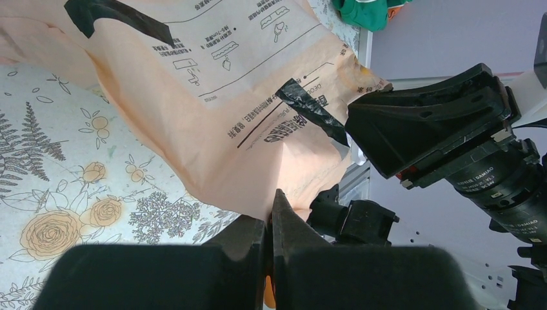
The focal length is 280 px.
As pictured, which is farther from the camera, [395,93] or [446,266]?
[395,93]

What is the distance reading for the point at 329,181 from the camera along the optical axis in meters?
0.20

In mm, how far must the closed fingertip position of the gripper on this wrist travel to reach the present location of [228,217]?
247

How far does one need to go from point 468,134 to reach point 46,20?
1.006 ft

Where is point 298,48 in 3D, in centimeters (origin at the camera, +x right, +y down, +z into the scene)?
(1.7, -8.1, 20.4)

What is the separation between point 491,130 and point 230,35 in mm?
191

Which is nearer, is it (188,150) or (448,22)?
(188,150)

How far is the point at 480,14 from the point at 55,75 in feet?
2.37

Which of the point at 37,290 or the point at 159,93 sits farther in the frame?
the point at 37,290

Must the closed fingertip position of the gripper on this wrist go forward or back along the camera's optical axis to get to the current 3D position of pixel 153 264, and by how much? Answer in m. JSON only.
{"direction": "back", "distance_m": 0.117}

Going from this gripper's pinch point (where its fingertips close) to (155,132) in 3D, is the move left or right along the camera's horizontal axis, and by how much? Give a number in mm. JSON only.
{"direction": "left", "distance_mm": 61}

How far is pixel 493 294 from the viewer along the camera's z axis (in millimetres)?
413

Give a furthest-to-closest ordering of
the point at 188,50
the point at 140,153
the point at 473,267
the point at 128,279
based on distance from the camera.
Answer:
the point at 473,267, the point at 140,153, the point at 188,50, the point at 128,279

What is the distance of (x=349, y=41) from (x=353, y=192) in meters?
0.36

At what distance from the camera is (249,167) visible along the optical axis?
0.478 feet

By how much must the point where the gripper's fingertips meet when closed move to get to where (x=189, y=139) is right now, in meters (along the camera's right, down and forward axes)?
(-0.044, -0.029, 0.000)

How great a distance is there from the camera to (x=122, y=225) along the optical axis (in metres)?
0.27

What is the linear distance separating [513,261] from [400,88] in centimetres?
46.5

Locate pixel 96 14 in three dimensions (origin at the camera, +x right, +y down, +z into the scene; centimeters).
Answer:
(-9.2, -7.4, 14.1)

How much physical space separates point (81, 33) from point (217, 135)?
8.9 centimetres

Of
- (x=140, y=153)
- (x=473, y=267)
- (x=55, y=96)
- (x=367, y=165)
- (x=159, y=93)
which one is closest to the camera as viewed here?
(x=159, y=93)

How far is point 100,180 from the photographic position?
9.77 inches

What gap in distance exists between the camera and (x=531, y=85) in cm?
19.2

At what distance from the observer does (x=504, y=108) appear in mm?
180

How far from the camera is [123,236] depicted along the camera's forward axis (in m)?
0.27

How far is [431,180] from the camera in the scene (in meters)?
0.23

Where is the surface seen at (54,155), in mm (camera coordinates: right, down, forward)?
(-176, -2, 219)
